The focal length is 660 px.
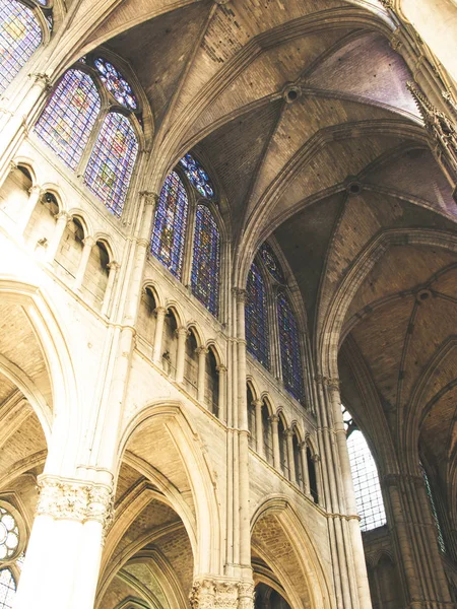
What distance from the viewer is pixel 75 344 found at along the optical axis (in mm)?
10258

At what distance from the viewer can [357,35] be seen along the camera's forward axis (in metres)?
15.8

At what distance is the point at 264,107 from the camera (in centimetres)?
1766

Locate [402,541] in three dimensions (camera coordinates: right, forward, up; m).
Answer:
(5.07, 19.16, -6.90)

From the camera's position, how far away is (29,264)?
33.2 ft

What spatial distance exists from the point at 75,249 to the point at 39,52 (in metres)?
4.22

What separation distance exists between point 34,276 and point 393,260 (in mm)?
13493

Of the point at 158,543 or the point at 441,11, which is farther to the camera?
the point at 158,543

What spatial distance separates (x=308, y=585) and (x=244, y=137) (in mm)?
11376

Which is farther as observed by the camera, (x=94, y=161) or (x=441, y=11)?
(x=94, y=161)

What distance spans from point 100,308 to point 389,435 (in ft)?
44.9

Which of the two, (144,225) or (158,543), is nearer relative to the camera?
(144,225)

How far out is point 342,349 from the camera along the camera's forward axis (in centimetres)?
2284

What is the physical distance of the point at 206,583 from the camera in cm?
1067

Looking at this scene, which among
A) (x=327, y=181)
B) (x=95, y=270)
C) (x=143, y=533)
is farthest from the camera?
(x=327, y=181)

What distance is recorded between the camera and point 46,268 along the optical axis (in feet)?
34.1

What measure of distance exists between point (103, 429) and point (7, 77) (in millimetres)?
6919

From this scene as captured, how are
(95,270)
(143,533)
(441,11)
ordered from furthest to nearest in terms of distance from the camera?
(143,533) > (95,270) > (441,11)

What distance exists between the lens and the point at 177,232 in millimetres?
15586

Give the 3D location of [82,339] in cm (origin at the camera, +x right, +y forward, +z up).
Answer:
(-232, 1047, -56)

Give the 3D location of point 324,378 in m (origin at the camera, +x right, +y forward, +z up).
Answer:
(2.67, 18.34, -2.05)

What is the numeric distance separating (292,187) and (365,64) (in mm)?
3901

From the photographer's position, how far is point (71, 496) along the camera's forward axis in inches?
344
